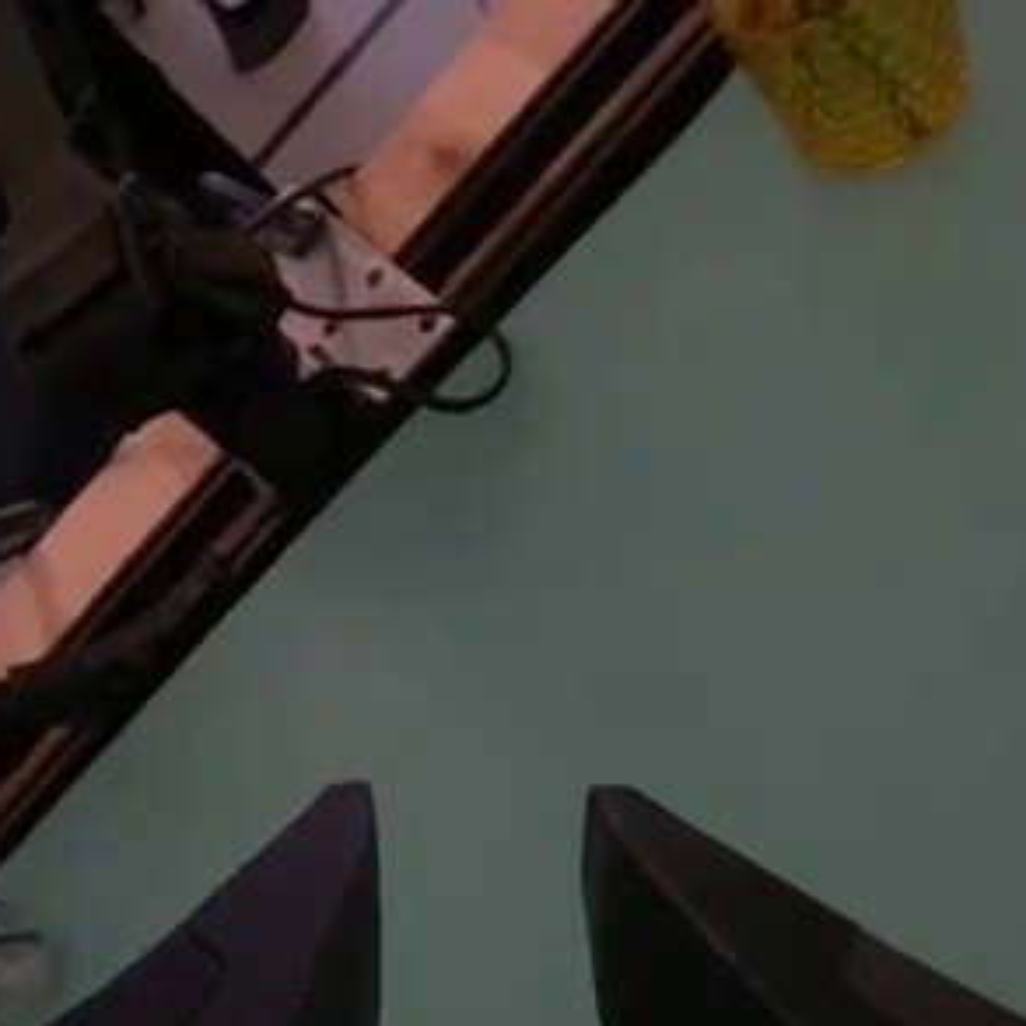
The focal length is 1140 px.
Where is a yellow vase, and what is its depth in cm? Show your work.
Position in the image: (856, 64)
Edge pixels: (758, 85), (968, 85)
Size in the image = 968 - 758 = 210 px
True size ≈ 6.9 cm
Depth = focal length × true size / size in the image = 1140 × 6.9 / 210 = 37.5 cm
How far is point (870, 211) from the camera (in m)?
0.397
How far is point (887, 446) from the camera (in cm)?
35.7
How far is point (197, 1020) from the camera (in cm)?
6.2
